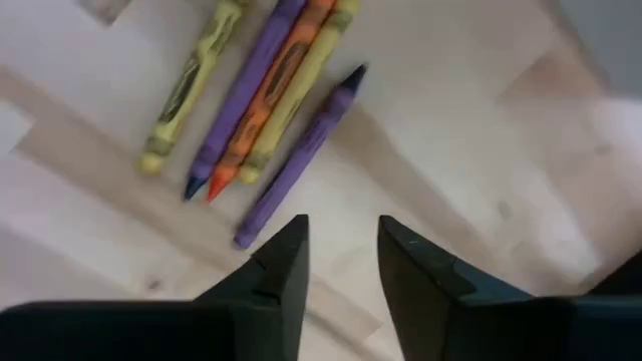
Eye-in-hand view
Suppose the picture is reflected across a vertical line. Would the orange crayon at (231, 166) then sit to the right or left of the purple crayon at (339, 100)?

right

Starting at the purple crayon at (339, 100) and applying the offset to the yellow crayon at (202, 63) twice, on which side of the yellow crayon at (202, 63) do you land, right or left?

left

